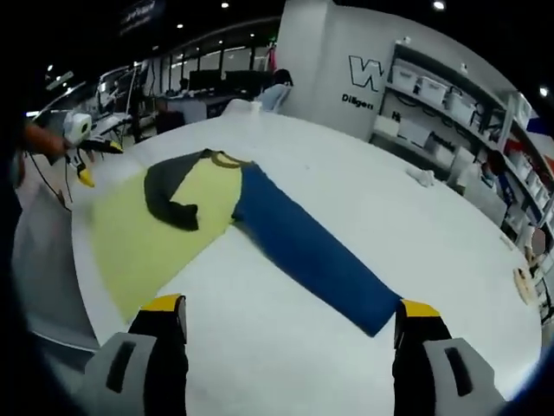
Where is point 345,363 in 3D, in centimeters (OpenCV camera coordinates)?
(7.0, 17.6, 15.9)

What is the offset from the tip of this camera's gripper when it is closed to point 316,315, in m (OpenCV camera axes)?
(0.026, 0.070, 0.081)

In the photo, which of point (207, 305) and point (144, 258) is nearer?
point (207, 305)

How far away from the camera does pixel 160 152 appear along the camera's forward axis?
1.612ft

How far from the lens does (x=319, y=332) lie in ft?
0.63

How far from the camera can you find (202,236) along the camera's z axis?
0.27 m

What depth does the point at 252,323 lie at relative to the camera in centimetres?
19.0

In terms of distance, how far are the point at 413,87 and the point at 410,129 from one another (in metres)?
0.52

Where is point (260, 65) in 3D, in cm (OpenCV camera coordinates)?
(-37.6, -217.5, 194.6)

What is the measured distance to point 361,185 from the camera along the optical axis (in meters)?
0.48

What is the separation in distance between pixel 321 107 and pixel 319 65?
2.192 feet

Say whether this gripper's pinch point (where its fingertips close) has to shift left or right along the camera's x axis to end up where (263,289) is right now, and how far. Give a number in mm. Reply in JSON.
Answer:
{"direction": "left", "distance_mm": 42}

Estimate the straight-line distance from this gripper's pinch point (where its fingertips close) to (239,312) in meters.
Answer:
0.12

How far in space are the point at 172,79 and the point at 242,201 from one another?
614.3 centimetres

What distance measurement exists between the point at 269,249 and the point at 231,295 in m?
0.09

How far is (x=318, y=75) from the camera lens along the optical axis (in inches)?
76.58

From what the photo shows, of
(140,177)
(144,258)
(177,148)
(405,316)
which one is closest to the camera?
(405,316)

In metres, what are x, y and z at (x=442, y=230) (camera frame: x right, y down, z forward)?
(0.452, 0.038, 0.389)

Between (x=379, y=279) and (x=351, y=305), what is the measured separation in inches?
2.89

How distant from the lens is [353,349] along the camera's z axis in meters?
0.17

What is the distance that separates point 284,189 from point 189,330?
0.33 meters

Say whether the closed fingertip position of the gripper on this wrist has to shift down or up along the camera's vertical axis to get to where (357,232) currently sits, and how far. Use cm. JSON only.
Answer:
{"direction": "up", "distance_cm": 2.5}

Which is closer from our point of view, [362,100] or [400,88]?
[400,88]

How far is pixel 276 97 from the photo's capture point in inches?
70.14

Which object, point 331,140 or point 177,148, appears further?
point 331,140

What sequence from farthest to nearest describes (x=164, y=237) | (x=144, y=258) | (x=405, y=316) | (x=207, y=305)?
(x=164, y=237), (x=144, y=258), (x=207, y=305), (x=405, y=316)

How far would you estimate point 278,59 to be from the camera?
1916 mm
